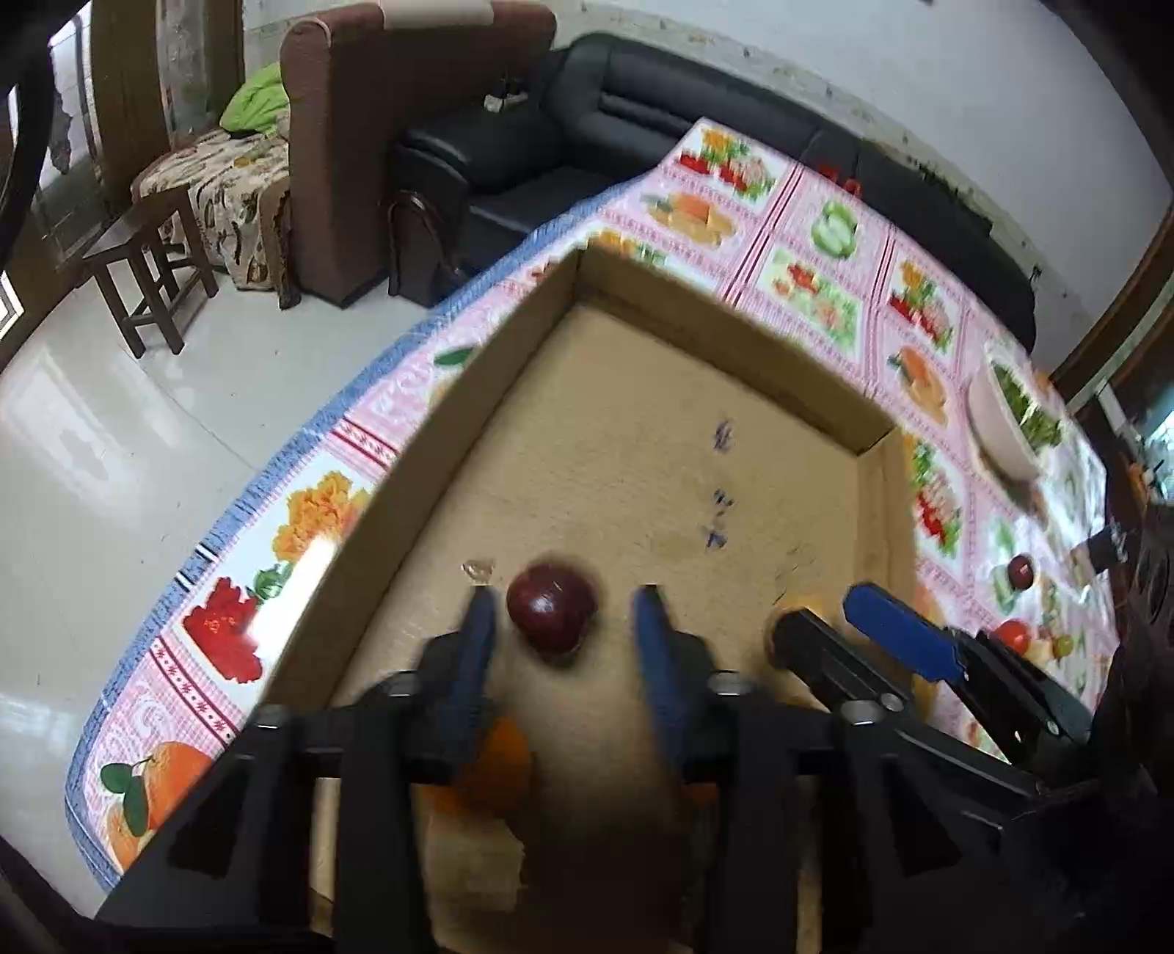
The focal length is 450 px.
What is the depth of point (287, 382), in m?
1.07
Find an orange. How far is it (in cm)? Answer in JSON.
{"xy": [500, 764], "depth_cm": 10.6}
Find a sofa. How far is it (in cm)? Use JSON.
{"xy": [661, 96], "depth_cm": 95.9}
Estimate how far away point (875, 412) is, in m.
0.20
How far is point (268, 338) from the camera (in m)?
1.13
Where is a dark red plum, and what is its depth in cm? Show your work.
Location: (552, 606)
Edges: (527, 647), (575, 565)
Span in pixels = sqrt((575 - 527)**2 + (647 - 565)**2) = 95 px
True span ~ 2.8 cm
Distance from the camera = focal length * true span / span in pixels = 450 * 2.8 / 95 = 13.3 cm
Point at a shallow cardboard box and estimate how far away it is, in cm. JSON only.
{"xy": [866, 441], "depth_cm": 21.8}
